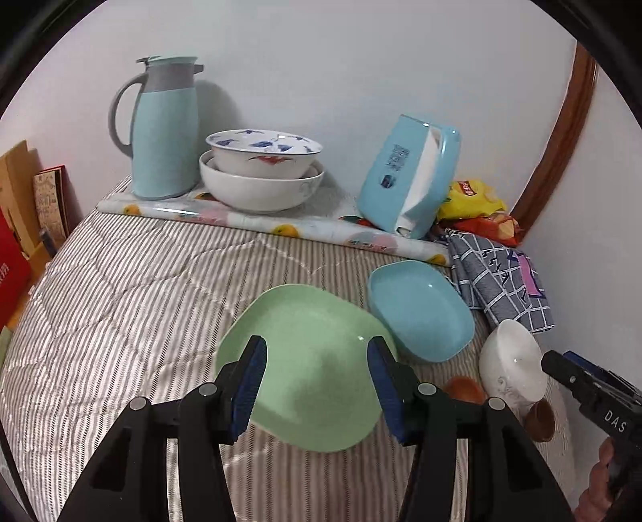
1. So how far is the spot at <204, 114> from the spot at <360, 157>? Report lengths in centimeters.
32.2 cm
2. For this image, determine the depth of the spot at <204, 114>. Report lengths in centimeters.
35.5 cm
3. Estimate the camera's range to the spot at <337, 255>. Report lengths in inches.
13.4 in
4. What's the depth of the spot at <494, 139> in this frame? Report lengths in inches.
15.4 in
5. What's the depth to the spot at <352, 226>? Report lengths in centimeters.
35.1 cm
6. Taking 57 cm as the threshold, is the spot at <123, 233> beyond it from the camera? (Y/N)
N
